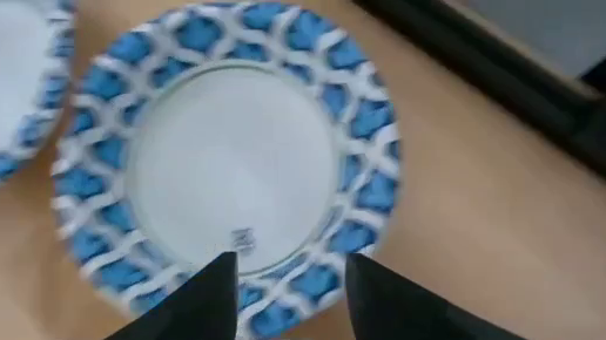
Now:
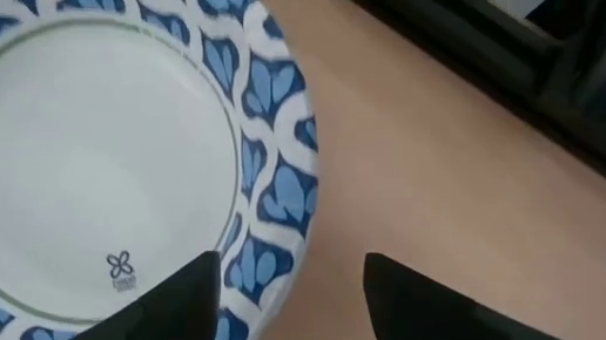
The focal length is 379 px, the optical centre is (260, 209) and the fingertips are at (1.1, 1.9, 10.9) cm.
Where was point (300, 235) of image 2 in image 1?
[384, 219]
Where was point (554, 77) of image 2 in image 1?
[590, 126]
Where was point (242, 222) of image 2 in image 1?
[339, 210]
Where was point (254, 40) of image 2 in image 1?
[362, 87]
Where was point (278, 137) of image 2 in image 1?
[372, 153]
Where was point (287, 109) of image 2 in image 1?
[381, 134]
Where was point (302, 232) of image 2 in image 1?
[386, 218]
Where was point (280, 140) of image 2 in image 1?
[373, 154]
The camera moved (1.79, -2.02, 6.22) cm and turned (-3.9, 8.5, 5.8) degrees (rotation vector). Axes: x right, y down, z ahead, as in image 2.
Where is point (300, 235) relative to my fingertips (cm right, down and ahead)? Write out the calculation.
In image 1: (384, 219)
Lens distortion: small
Corrected for the turn = (384, 219) rotated by (3.9, -8.5, -5.8) degrees = (324, 184)
Parallax in y = 184 − 235 = -51 px
Pixels from centre = 184 − 209 = -25 px
Depth = (focal length × move down − pixels from centre × move ahead) ÷ parallax = (379 × (-2.02) − (-25) × 6.22) ÷ (-51) = (-765.58 − (-155.5)) ÷ (-51) = -610.08 ÷ (-51) = 12.0 cm
Right of the camera = (x − centre x) × depth ÷ focal length = (300 − 260) × 12.0 ÷ 379 = 1.3 cm
Down from the camera = (y − centre y) × depth ÷ focal length = (235 − 209) × 12.0 ÷ 379 = 0.8 cm
Offset = (right, down, depth) − fingertips = (1.3, 0.8, 12.0) − (1.1, 1.9, 10.9) = (0.2, -1.1, 1.1) cm
If I closed now, would that point be between the fingertips? maybe
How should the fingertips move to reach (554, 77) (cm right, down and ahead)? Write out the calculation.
In image 1: (590, 126)
Lens distortion: small
Corrected for the turn = (590, 126) rotated by (3.9, -8.5, -5.8) degrees = (497, 81)
Parallax in x = 497 − 554 = -57 px
Pixels from centre = 497 − 260 = 237 px
Depth = (focal length × move right − pixels from centre × move ahead) ÷ parallax = (379 × 1.79 − 237 × 6.22) ÷ (-57) = (678.41 − 1474.14) ÷ (-57) = -795.73 ÷ (-57) = 14.0 cm
Right of the camera ≈ 11.1 cm
Down from the camera ≈ -4.9 cm
Offset = (right, down, depth) − fingertips = (11.1, -4.9, 14.0) − (1.1, 1.9, 10.9) = (10.0, -6.8, 3.1) cm
If I closed now, would that point be between the fingertips? no
